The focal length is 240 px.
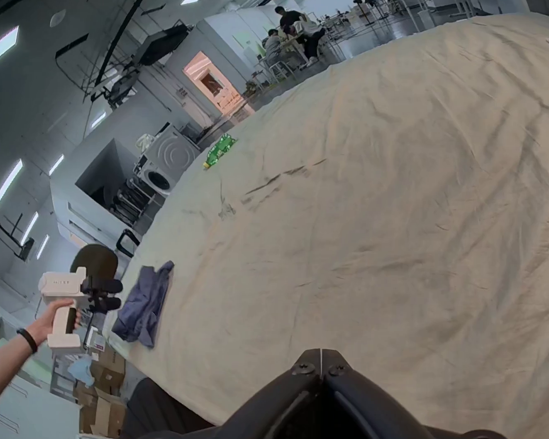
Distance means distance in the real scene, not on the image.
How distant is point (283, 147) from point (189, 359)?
427 millimetres

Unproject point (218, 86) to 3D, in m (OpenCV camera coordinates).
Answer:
(-1.911, -4.236, 6.769)

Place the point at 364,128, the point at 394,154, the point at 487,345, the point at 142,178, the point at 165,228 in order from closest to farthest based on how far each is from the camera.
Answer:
1. the point at 487,345
2. the point at 394,154
3. the point at 364,128
4. the point at 165,228
5. the point at 142,178

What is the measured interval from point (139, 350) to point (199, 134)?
7922mm

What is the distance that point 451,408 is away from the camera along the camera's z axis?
0.080m

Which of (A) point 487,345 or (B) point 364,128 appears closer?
(A) point 487,345

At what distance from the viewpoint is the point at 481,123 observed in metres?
0.189

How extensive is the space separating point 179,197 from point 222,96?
7243 mm

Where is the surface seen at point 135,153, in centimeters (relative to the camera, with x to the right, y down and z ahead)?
(-437.1, -212.3, 653.9)

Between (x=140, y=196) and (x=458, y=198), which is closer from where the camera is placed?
(x=458, y=198)

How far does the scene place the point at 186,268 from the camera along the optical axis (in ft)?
1.481

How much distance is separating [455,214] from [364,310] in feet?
0.372

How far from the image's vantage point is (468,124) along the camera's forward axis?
20.2 centimetres

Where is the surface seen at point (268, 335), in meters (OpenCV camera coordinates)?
(-0.010, 0.114, 0.216)

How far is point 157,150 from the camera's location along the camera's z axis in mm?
2579

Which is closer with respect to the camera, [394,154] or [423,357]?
[423,357]

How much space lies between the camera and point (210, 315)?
30.1 cm

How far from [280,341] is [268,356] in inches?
0.79

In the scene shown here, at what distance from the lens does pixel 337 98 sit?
501 millimetres

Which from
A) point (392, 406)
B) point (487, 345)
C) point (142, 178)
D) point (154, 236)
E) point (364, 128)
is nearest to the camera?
point (392, 406)

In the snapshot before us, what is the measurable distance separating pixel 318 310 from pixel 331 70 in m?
0.890

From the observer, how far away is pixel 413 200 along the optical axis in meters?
0.198

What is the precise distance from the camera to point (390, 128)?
29.4 centimetres
